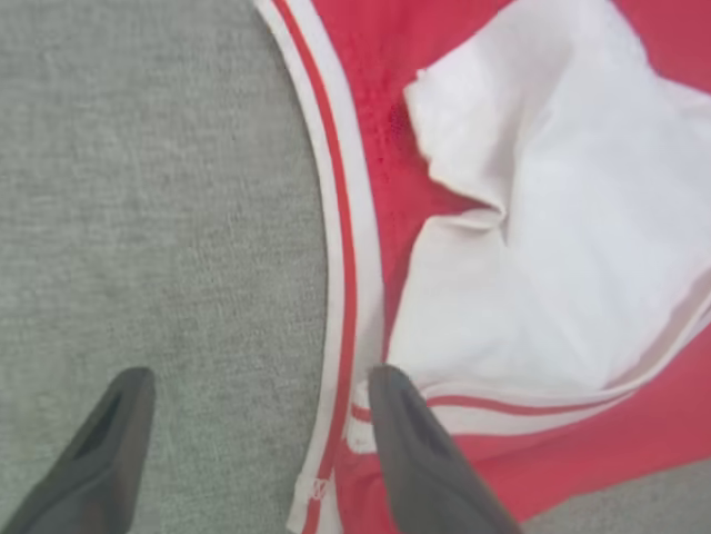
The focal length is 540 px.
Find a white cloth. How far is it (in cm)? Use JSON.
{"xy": [618, 171], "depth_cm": 14.1}
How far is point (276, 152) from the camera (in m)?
0.153
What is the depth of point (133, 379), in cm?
9.9
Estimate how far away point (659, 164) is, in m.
0.144
